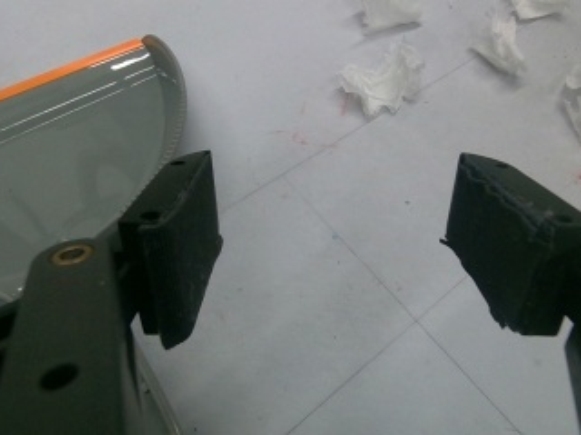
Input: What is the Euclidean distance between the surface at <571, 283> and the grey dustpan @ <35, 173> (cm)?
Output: 22.6 cm.
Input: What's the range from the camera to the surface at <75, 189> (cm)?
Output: 19.7 cm.
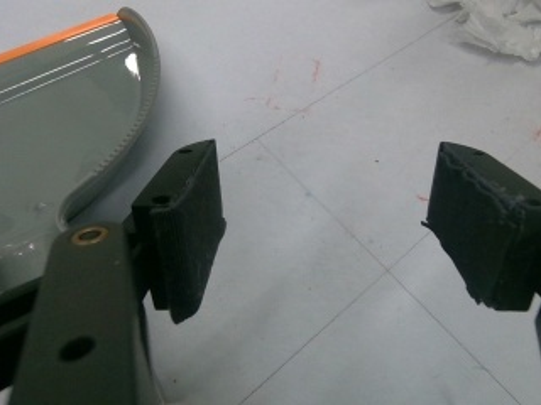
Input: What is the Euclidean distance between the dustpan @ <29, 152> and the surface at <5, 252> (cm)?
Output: 5.7 cm.
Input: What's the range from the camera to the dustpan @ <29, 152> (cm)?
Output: 19.5 cm.
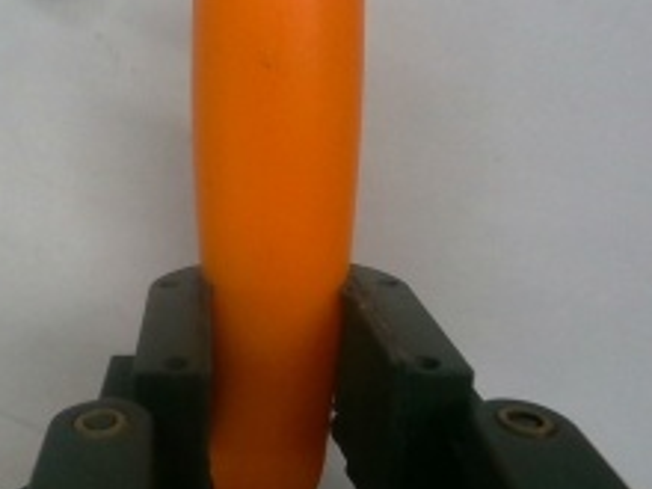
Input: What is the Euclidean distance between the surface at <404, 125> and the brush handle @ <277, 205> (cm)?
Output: 7.1 cm.
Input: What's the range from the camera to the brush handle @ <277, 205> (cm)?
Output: 8.7 cm.
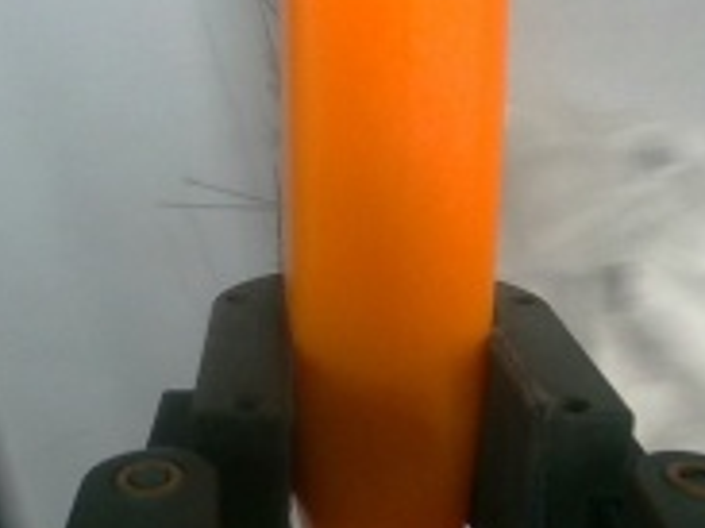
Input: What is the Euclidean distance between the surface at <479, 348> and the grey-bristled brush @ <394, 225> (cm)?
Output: 1.7 cm.
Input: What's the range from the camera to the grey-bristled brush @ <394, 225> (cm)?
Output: 8.5 cm.
